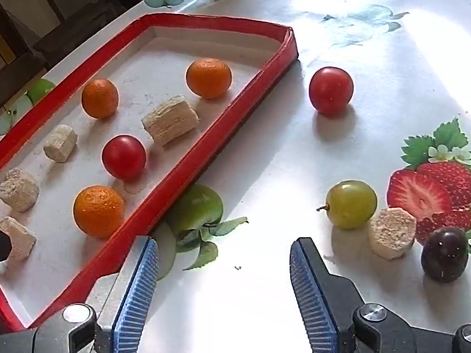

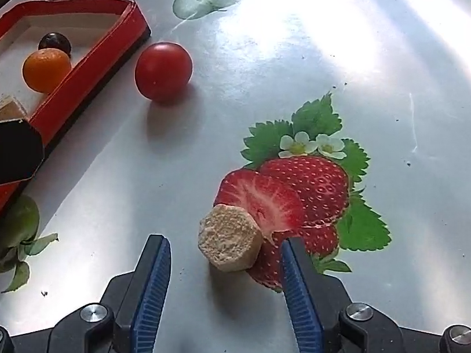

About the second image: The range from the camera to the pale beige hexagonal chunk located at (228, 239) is 12.6 cm.
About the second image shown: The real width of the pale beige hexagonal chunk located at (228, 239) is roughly 2.6 cm.
